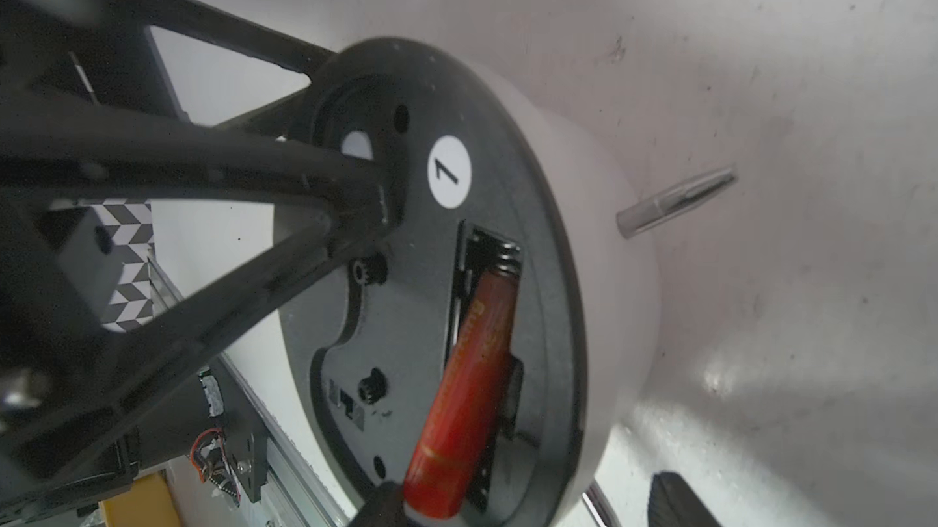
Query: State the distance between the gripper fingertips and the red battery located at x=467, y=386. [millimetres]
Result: It's 26 mm.
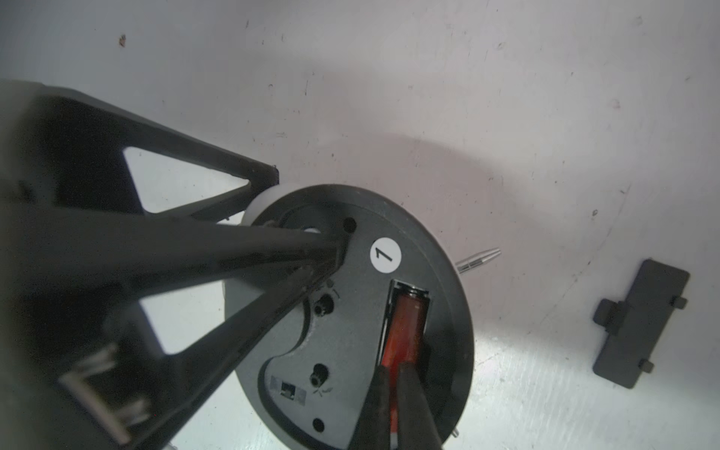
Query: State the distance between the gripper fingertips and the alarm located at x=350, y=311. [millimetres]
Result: It's 25 mm.
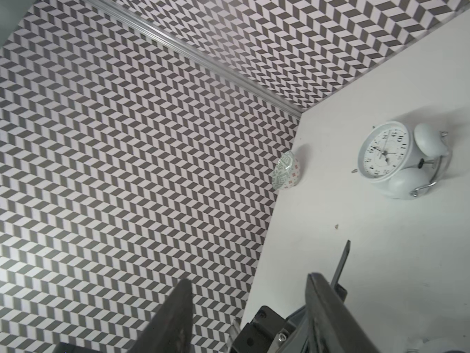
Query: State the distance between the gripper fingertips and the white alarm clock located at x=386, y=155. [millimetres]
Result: It's 358 mm.
